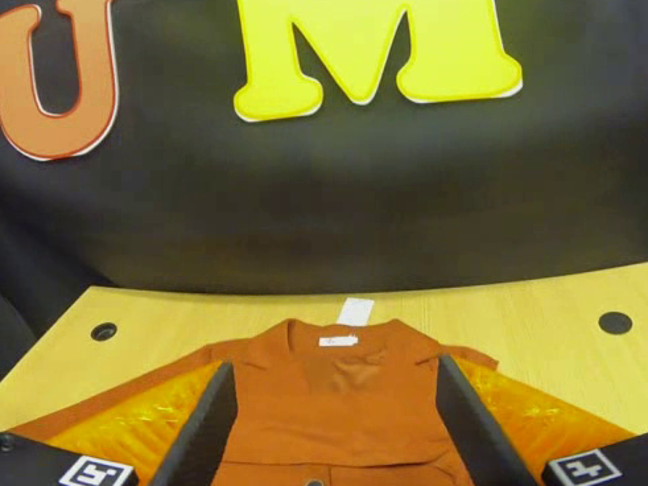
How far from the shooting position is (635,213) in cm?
52.8

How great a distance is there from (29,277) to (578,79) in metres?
1.112

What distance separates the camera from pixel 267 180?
21.81 inches

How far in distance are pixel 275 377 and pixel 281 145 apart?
0.351 m

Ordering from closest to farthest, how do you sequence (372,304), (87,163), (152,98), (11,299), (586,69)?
(586,69), (152,98), (87,163), (372,304), (11,299)

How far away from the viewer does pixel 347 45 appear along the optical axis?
437mm

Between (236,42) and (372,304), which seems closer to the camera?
(236,42)

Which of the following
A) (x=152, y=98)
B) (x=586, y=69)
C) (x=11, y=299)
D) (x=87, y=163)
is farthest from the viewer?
(x=11, y=299)

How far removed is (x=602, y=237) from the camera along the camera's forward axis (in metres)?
0.570

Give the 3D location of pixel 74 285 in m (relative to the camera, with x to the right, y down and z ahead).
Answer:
(-0.566, 0.128, 0.838)

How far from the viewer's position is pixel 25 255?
0.764 meters

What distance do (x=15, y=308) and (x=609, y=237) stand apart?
4.097 ft

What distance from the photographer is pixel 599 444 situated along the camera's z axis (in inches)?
3.21

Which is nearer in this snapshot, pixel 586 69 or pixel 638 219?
pixel 586 69

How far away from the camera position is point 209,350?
2.039ft

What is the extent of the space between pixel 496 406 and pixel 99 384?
2.093ft

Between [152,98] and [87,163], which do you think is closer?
[152,98]

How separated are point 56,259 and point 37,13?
576 mm

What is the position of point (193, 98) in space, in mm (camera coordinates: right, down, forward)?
(-174, -211, 504)

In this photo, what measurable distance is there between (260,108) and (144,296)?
511 millimetres

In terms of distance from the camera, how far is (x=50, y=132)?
54.5 cm

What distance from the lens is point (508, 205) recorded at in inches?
21.27

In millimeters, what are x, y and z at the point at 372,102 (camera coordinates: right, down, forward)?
(58, -189, 473)
